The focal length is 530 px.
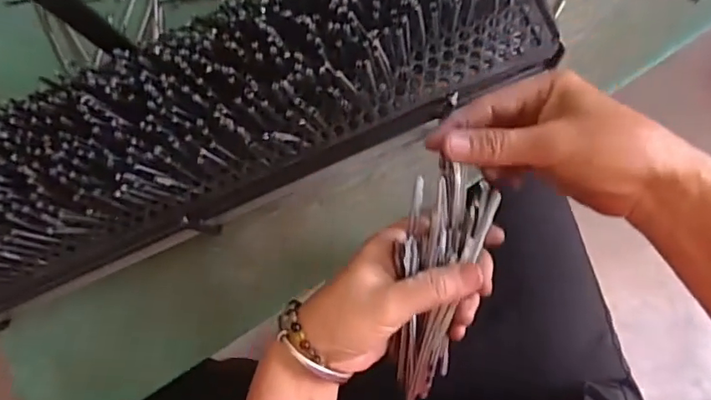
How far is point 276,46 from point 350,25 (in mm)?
52

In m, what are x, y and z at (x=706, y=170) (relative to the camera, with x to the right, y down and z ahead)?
(0.180, -0.015, 0.278)

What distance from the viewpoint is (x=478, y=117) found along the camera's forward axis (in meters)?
0.318

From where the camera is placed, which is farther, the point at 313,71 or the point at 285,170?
the point at 285,170

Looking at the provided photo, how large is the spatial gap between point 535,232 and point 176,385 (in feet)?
1.233

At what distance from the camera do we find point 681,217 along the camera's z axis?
28.8cm

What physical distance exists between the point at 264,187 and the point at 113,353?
0.211m

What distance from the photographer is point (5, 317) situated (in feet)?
1.595

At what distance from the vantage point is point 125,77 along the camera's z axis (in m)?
0.376

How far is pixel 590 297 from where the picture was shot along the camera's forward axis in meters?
0.490

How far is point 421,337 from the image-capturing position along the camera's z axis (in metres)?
0.335

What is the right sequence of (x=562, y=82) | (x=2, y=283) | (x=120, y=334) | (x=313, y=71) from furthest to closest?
(x=120, y=334) > (x=2, y=283) > (x=313, y=71) > (x=562, y=82)

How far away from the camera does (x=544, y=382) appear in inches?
16.97

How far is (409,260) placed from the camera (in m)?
0.320

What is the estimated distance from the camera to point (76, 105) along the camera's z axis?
37.4 centimetres

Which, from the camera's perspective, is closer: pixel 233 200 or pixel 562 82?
pixel 562 82

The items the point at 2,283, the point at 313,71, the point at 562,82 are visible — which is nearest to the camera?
the point at 562,82

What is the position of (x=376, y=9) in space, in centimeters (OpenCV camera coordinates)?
(1.4, -12.9, 36.3)

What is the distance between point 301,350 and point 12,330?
0.326 m

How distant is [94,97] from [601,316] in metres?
0.461

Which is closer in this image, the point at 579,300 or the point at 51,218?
the point at 51,218

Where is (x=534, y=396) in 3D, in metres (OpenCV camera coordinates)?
(0.144, 0.159, 0.430)

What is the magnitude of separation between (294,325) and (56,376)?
0.289 meters
